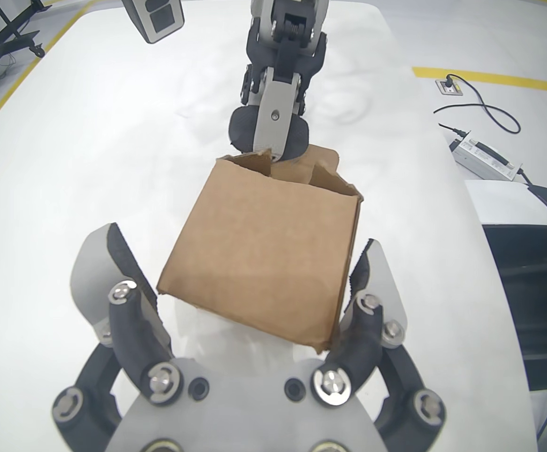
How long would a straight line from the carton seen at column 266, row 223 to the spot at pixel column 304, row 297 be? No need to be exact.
4 cm
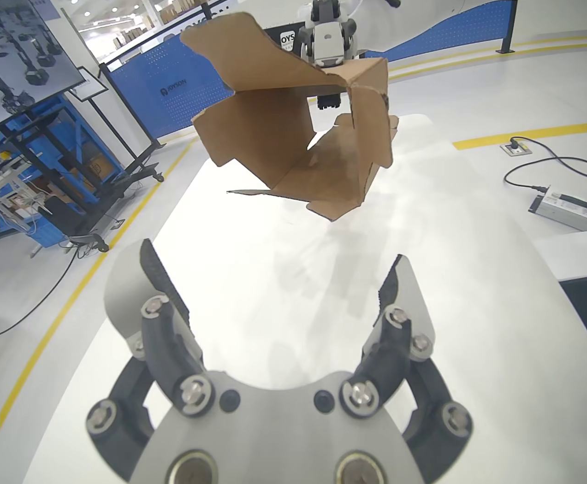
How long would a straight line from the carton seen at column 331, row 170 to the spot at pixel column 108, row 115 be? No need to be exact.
356 cm
